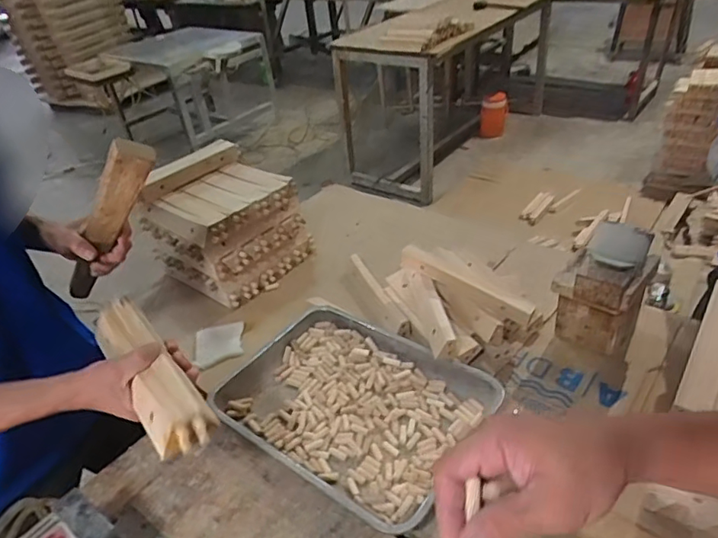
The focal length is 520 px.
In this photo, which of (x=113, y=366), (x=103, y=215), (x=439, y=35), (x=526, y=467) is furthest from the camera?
(x=439, y=35)

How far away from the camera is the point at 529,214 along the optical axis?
2614mm

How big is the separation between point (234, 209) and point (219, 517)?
0.564 m

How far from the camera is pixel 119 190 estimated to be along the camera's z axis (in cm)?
68.5

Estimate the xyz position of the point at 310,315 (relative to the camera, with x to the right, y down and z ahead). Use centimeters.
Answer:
(-8.7, 8.5, 94.7)

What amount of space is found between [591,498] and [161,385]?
44.6 centimetres

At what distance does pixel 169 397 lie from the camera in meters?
0.569

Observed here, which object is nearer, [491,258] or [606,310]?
[606,310]

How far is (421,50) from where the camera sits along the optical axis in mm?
2305

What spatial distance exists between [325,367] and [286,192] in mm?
391

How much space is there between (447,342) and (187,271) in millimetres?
592

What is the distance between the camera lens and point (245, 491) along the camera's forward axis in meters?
0.725

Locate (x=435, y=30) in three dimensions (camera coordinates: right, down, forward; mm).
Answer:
(330, -1029, 2260)

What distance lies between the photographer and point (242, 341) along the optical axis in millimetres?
977

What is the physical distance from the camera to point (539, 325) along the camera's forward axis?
0.931m

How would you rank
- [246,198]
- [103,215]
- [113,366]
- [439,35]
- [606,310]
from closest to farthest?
[113,366], [103,215], [606,310], [246,198], [439,35]

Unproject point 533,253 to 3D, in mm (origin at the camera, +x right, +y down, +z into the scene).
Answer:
(361, -32, 1084)

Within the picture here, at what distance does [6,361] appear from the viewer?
71.5 centimetres

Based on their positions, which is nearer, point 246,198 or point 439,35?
point 246,198

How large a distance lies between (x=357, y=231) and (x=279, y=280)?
241 mm

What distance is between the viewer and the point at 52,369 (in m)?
0.769

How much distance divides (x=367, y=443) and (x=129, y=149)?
0.517m

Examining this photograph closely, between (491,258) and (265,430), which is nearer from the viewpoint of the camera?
(265,430)
